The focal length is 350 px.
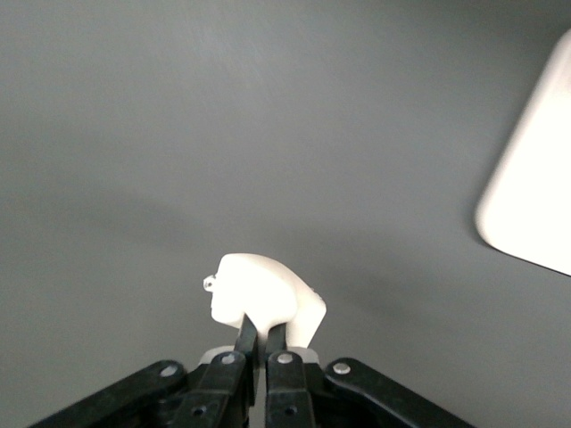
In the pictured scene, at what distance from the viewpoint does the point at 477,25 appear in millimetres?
307

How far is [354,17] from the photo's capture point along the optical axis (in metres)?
0.313

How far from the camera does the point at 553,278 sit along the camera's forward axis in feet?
1.147

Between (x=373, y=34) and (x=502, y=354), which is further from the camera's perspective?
(x=502, y=354)

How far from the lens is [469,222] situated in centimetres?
34.4

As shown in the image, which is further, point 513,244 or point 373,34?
point 513,244

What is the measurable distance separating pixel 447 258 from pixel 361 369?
11.07 inches

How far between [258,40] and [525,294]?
370mm

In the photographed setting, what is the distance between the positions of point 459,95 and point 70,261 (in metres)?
0.443

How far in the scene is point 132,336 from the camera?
401mm

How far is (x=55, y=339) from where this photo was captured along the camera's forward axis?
40.9cm

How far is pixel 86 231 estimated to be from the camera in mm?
377

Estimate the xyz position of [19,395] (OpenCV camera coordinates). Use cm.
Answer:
(-33.6, 22.2, 43.0)

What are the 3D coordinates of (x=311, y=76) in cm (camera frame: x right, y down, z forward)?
(2.2, -13.4, 32.7)

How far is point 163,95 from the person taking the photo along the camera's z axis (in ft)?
1.116

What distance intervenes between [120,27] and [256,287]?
31.1 cm

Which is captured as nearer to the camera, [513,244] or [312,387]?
[312,387]

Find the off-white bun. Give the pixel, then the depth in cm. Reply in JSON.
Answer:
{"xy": [263, 300], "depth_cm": 15.6}
